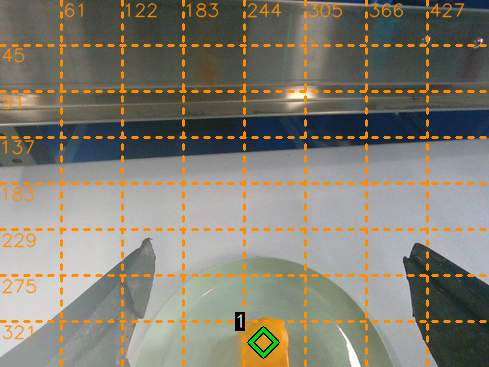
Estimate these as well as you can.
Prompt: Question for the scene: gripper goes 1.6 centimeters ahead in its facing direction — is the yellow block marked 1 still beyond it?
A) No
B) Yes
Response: B

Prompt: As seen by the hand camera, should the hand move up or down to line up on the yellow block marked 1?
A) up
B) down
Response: B

